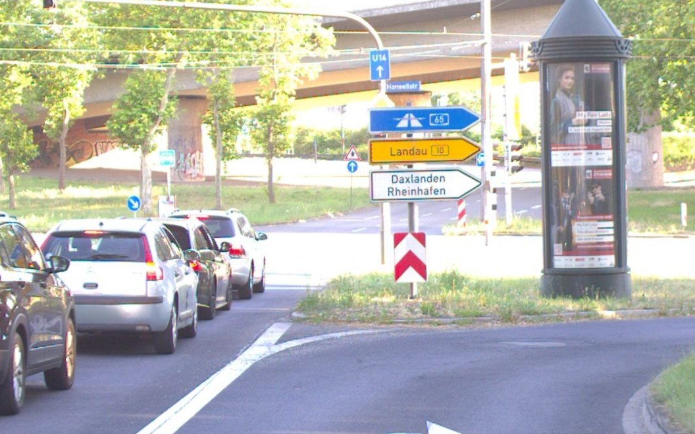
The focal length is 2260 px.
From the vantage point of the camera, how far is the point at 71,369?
19.7m

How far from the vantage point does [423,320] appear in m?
30.6

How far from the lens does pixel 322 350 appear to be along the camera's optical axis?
24954mm

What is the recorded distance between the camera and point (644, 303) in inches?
1402

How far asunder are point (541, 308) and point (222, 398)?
15.6 metres

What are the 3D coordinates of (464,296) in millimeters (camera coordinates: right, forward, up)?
(1721, 33065, -1158)

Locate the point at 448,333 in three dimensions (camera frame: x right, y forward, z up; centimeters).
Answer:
(127, 2828, -146)

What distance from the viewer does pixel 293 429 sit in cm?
1552

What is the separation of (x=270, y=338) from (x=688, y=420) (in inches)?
472

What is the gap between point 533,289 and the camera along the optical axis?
39.3 meters

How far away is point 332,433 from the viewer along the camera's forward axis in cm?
1537

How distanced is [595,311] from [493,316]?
9.02ft

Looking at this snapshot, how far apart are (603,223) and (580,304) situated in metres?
3.57

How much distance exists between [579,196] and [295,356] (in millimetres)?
14665

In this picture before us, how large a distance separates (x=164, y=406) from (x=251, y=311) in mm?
14683

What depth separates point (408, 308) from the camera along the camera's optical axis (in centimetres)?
3091

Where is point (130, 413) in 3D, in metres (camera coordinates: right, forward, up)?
(-1.61, 16.84, -1.45)

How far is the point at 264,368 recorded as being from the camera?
70.6 ft
